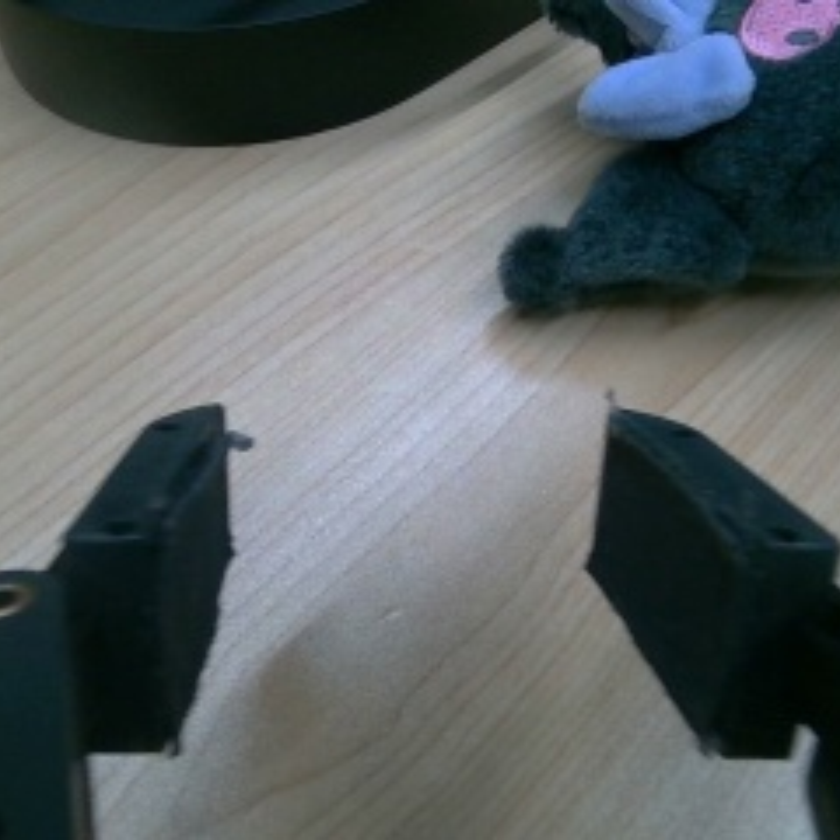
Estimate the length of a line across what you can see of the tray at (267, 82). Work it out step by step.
True size ≈ 12.1 cm
Edge pixels: (12, 73), (453, 73)
Size in pixels = 453 - 12 = 441 px
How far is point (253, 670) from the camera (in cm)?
11.9
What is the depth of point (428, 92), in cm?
20.4
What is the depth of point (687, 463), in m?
0.081
